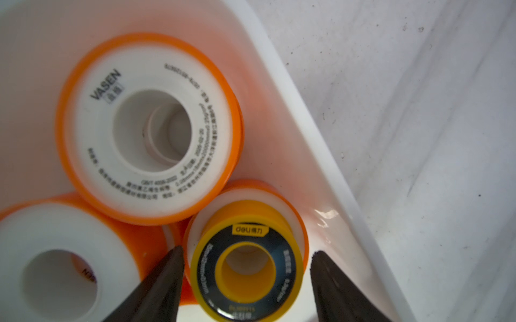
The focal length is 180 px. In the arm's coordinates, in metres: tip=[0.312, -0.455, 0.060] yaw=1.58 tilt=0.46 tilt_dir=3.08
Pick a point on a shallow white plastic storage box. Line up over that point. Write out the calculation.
Shallow white plastic storage box: at (309, 133)
Spot straight below the gripper: (253, 255)
Error right in the picture ~ 0.018 m
Error up in the picture ~ 0.059 m
Picture right, in the arm's axes = (cos(yaw), sin(yaw)) = (cos(1.58), sin(1.58)) = (-0.009, 1.000)
Picture up, in the arm's axes = (-sin(yaw), cos(yaw)) = (-1.000, -0.009)
Move = error right * picture right + error up * picture up = 0.018 * (-0.009, 1.000) + 0.059 * (-1.000, -0.009) = (-0.059, 0.017) m
Target = tip + move = (0.312, -0.455) + (-0.059, 0.017) = (0.253, -0.438) m
Length of the move = sqrt((-0.059)**2 + 0.017**2) = 0.061 m
Lined up before the move (within 0.02 m)? 0.061 >= 0.02, so no
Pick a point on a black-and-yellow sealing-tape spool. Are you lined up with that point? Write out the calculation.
Black-and-yellow sealing-tape spool: at (285, 274)
Spot straight below the gripper: (253, 255)
Error right in the picture ~ 0.015 m
Error up in the picture ~ -0.003 m
Picture right, in the arm's axes = (cos(yaw), sin(yaw)) = (cos(1.58), sin(1.58)) = (-0.009, 1.000)
Picture up, in the arm's axes = (-sin(yaw), cos(yaw)) = (-1.000, -0.009)
Move = error right * picture right + error up * picture up = 0.015 * (-0.009, 1.000) + (-0.003) * (-1.000, -0.009) = (0.003, 0.015) m
Target = tip + move = (0.312, -0.455) + (0.003, 0.015) = (0.315, -0.440) m
Length of the move = sqrt(0.003**2 + 0.015**2) = 0.015 m
Lined up (within 0.02 m)? 0.015 < 0.02, so yes
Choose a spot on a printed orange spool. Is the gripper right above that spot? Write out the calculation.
Printed orange spool: at (156, 75)
Spot straight below the gripper: (253, 255)
Error right in the picture ~ -0.039 m
Error up in the picture ~ 0.081 m
Picture right, in the arm's axes = (cos(yaw), sin(yaw)) = (cos(1.58), sin(1.58)) = (-0.009, 1.000)
Picture up, in the arm's axes = (-sin(yaw), cos(yaw)) = (-1.000, -0.009)
Move = error right * picture right + error up * picture up = -0.039 * (-0.009, 1.000) + 0.081 * (-1.000, -0.009) = (-0.081, -0.040) m
Target = tip + move = (0.312, -0.455) + (-0.081, -0.040) = (0.231, -0.495) m
Length of the move = sqrt((-0.081)**2 + (-0.040)**2) = 0.090 m
Lined up (within 0.02 m)? 0.090 >= 0.02, so no
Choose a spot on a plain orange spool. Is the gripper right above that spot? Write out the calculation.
Plain orange spool: at (55, 231)
Spot straight below the gripper: (253, 255)
Error right in the picture ~ -0.081 m
Error up in the picture ~ 0.024 m
Picture right, in the arm's axes = (cos(yaw), sin(yaw)) = (cos(1.58), sin(1.58)) = (-0.009, 1.000)
Picture up, in the arm's axes = (-sin(yaw), cos(yaw)) = (-1.000, -0.009)
Move = error right * picture right + error up * picture up = -0.081 * (-0.009, 1.000) + 0.024 * (-1.000, -0.009) = (-0.023, -0.081) m
Target = tip + move = (0.312, -0.455) + (-0.023, -0.081) = (0.289, -0.536) m
Length of the move = sqrt((-0.023)**2 + (-0.081)**2) = 0.084 m
Lined up (within 0.02 m)? 0.084 >= 0.02, so no
